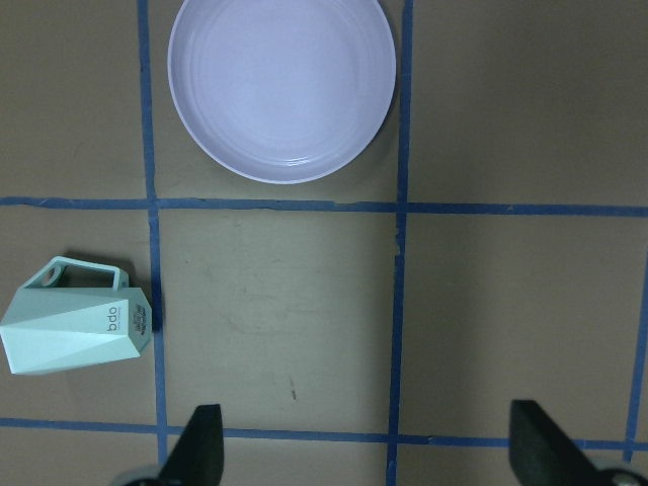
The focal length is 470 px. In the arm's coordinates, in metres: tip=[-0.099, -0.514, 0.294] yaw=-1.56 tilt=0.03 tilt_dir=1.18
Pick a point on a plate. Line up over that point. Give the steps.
Plate: at (281, 83)
Going straight down, the gripper lands at: (350, 272)
Gap right in the picture ≈ -0.060 m
Gap up in the picture ≈ 0.178 m
Picture right, in the arm's axes = (cos(yaw), sin(yaw)) = (cos(-1.56), sin(-1.56)) = (0.011, -1.000)
Picture up, in the arm's axes = (-sin(yaw), cos(yaw)) = (1.000, 0.011)
Move = gap right · picture right + gap up · picture up = -0.060 · (0.011, -1.000) + 0.178 · (1.000, 0.011) = (0.177, 0.062) m
Goal = tip + move = (-0.099, -0.514) + (0.177, 0.062) = (0.078, -0.452) m
Length of the move = √(0.177² + 0.062²) = 0.188 m
Already lined up (within 0.02 m)? 0.188 ≥ 0.02, so no
